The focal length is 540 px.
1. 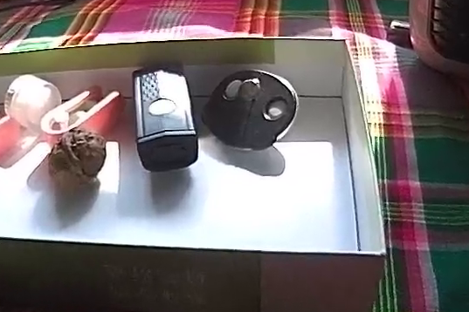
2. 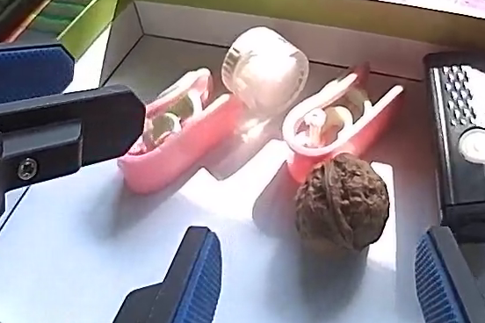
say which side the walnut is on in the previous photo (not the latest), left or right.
left
